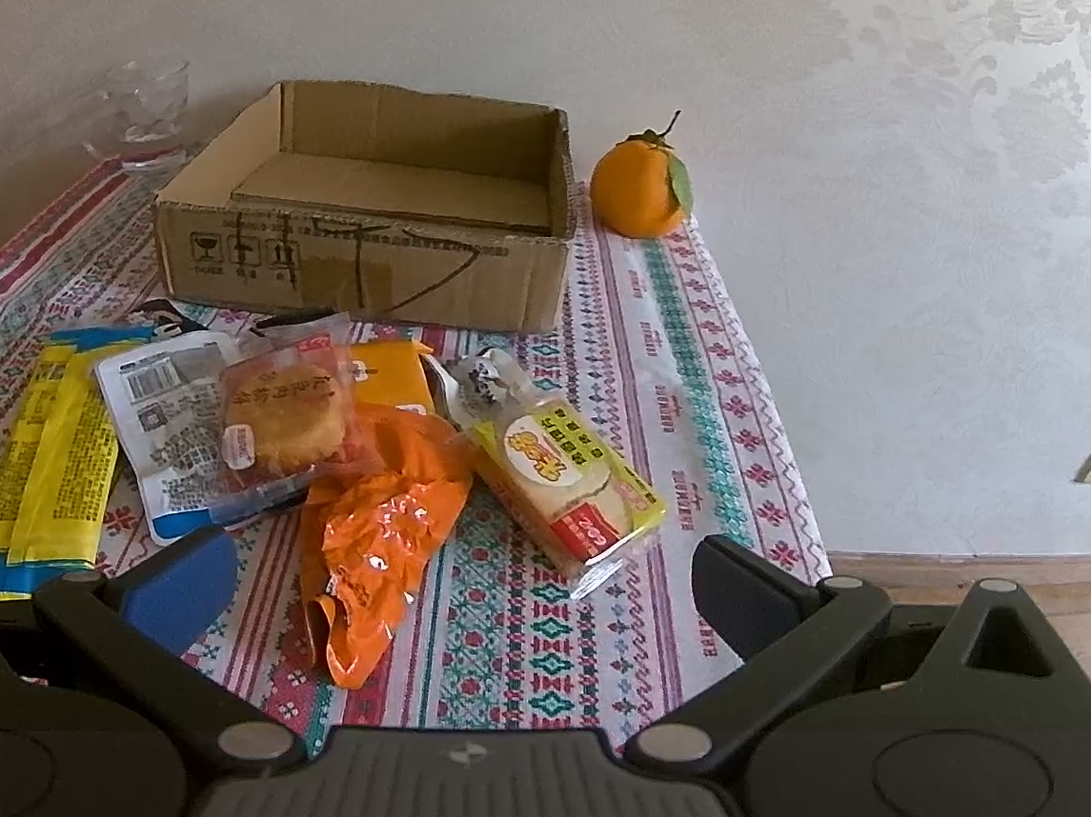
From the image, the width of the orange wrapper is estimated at 5.7 cm.
